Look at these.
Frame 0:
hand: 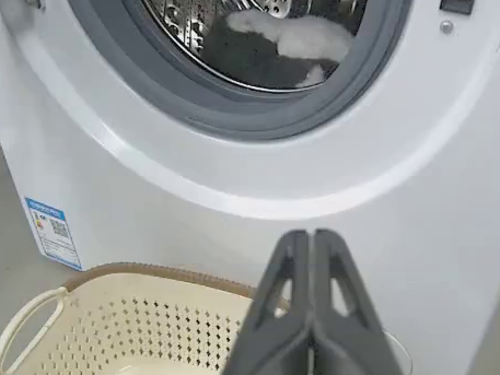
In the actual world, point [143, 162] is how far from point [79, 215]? around 15.6 cm
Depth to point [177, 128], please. around 56.5 cm
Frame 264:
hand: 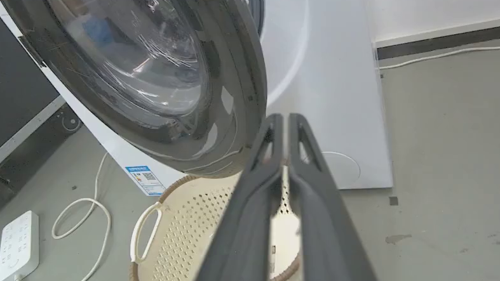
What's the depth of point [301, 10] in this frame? around 41.3 cm
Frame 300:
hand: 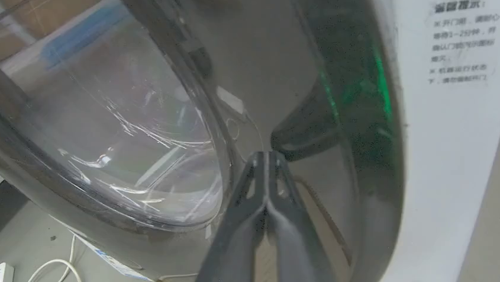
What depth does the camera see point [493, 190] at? around 56.1 cm
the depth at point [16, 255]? around 86.2 cm
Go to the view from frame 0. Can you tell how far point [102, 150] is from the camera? around 61.1 cm
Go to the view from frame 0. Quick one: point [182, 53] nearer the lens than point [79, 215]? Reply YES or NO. YES
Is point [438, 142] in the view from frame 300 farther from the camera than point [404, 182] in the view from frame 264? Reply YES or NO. NO
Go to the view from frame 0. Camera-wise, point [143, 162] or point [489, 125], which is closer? point [489, 125]
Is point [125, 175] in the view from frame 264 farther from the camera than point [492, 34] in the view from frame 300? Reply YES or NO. YES
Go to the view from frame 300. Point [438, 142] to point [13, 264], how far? around 110.4 cm
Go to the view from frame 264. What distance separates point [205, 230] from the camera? around 71.2 cm
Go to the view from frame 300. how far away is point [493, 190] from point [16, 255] around 125.8 cm
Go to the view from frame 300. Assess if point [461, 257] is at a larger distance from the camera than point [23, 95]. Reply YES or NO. NO
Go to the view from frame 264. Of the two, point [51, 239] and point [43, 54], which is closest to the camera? point [43, 54]
